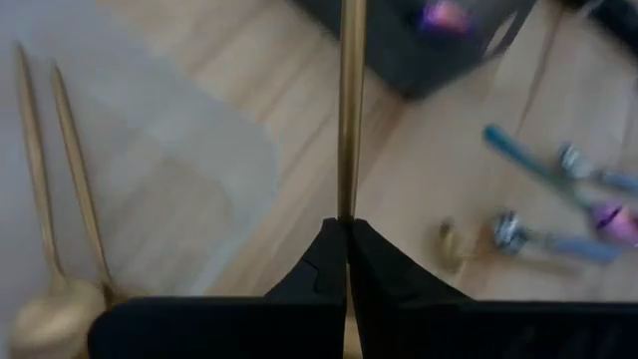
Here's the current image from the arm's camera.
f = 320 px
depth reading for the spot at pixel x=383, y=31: 24.1 centimetres
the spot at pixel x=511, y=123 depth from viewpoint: 32.0 centimetres
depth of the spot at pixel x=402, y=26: 23.0 centimetres
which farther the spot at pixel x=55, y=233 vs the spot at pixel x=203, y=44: the spot at pixel x=203, y=44
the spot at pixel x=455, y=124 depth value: 29.1 centimetres
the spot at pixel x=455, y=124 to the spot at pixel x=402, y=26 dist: 10.6 centimetres
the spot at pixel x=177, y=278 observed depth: 18.1 centimetres
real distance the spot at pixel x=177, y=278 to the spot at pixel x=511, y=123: 32.5 centimetres
